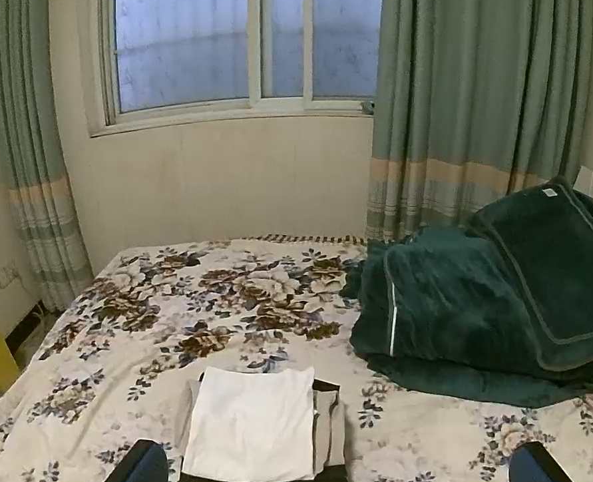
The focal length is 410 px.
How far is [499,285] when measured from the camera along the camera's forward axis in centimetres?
88.7

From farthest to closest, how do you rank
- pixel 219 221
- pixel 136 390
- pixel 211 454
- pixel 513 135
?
pixel 219 221 > pixel 513 135 > pixel 136 390 > pixel 211 454

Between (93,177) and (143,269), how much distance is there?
656mm

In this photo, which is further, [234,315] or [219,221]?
[219,221]

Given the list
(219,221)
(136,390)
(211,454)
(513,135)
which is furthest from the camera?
(219,221)

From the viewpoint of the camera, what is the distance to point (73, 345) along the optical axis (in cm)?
107.7

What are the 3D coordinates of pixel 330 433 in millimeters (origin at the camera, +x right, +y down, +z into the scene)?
(54, 319, 623)

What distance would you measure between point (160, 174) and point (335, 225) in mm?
785

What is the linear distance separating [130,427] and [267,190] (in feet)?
3.585

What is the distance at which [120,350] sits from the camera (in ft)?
3.415

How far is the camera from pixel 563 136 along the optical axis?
4.211ft

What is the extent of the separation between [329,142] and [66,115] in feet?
4.069

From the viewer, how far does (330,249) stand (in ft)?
4.777

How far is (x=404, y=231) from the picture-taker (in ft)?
5.203

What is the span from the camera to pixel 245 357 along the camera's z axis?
3.263 ft

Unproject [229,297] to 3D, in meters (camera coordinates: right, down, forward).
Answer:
(-0.208, 0.171, 1.238)

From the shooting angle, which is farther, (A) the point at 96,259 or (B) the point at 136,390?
(A) the point at 96,259

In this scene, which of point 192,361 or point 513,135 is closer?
point 192,361

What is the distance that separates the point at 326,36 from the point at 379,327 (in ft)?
3.961

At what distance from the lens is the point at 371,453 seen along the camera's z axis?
712mm

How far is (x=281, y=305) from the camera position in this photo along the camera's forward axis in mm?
1183

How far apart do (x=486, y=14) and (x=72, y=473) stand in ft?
5.982

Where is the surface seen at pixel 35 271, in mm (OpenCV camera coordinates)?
(-1416, 81, 1889)
